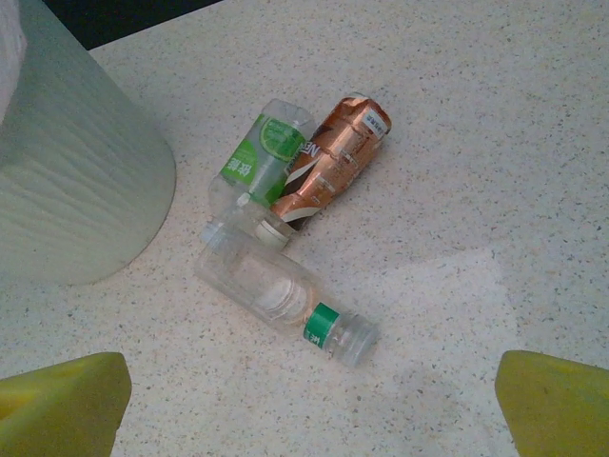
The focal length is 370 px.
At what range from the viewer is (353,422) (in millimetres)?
303

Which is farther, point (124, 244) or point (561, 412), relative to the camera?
point (124, 244)

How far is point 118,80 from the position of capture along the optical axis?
0.53 meters

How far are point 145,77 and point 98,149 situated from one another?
25.5 cm

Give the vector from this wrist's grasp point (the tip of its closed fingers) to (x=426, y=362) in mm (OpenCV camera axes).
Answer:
(98, 72, 212)

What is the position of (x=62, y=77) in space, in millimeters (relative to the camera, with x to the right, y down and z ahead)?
(-184, -116, 278)

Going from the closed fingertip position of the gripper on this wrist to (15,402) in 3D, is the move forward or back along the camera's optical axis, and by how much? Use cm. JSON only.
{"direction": "back", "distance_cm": 2.4}

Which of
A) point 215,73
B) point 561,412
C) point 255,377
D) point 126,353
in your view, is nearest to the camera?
point 561,412

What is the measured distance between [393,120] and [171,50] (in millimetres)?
343

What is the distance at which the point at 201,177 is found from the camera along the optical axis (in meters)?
0.43

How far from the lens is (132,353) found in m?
0.38

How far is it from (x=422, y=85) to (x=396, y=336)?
266mm

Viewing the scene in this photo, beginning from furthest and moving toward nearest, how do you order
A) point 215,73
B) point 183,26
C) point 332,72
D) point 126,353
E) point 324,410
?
point 183,26 → point 215,73 → point 332,72 → point 126,353 → point 324,410

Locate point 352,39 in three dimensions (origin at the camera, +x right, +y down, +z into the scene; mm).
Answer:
(56, -233, 448)

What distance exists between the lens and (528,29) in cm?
39.1

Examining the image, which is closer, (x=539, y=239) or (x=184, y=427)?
(x=539, y=239)

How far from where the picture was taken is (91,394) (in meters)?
0.08

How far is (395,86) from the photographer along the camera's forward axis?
16.09 inches

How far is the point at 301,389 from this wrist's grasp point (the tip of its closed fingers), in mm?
251

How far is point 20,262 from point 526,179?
1.481 feet

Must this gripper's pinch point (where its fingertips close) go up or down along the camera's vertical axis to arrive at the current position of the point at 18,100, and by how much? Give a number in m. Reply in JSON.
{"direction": "up", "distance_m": 0.121}

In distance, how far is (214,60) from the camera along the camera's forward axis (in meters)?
0.50

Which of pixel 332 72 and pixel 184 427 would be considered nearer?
pixel 184 427

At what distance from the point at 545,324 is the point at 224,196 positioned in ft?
0.97

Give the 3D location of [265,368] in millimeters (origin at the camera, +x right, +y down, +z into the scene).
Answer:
(-37, 124, 337)

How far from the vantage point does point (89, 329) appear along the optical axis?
1.307ft

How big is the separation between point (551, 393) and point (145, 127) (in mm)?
419
